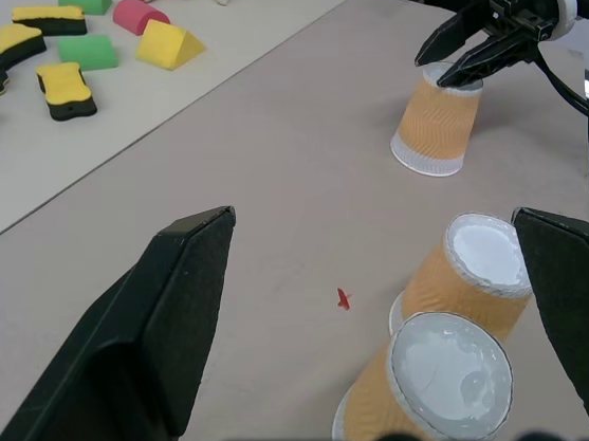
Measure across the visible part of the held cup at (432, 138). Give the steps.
True span ~ 8.1 cm
Opposite edges: (417, 173), (455, 88)
Span in pixels = sqrt((455 - 417)**2 + (173 - 88)**2) = 93 px
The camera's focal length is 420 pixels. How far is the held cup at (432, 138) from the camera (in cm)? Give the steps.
Distance from the camera = focal length * true span / span in pixels = 420 * 8.1 / 93 = 36.6 cm
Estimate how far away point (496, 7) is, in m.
0.34
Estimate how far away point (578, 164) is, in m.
0.44
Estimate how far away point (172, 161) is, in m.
0.34
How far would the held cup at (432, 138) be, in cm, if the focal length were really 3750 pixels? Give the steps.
Distance from the camera = focal length * true span / span in pixels = 3750 * 8.1 / 93 = 326.6 cm
